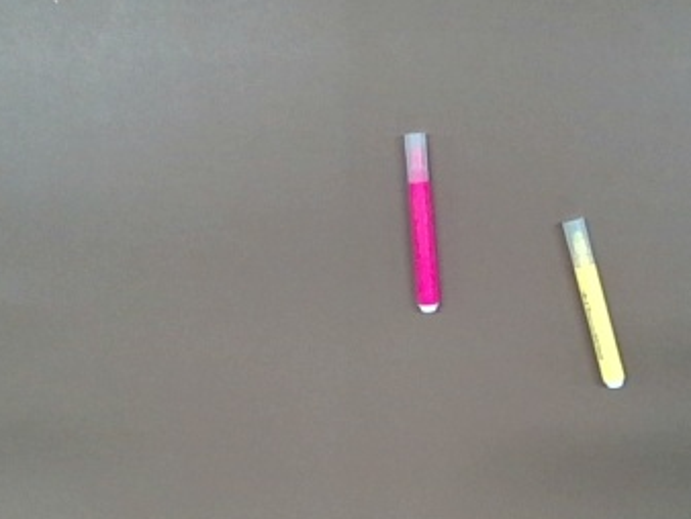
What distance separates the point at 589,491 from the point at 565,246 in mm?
196

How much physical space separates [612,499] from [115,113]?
487mm

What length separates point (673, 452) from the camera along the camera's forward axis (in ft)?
1.97

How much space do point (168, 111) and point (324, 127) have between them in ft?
0.39

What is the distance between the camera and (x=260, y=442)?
2.070 ft

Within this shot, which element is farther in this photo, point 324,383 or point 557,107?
point 324,383

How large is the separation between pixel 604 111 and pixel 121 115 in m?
0.35

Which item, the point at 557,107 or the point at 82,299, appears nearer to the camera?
the point at 557,107

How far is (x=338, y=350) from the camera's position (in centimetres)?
61.5

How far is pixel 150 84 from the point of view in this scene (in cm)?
60.1

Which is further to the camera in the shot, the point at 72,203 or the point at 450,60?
the point at 72,203

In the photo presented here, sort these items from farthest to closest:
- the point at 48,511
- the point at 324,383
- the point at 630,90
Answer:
the point at 48,511, the point at 324,383, the point at 630,90

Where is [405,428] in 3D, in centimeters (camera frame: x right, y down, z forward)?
(4.8, 13.4, 61.7)

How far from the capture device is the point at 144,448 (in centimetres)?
64.2

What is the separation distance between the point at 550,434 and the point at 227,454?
0.849 ft

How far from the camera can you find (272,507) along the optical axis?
2.092ft

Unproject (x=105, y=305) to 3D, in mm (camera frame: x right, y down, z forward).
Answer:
(-191, 37, 629)

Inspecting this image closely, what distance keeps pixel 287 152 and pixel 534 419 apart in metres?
0.28

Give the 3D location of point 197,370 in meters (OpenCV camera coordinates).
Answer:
(-0.118, 0.089, 0.628)

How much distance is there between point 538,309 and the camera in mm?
595

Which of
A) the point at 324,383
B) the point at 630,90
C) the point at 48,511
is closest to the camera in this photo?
the point at 630,90

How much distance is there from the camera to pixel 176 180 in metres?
0.61

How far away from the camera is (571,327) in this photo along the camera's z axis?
0.59 m
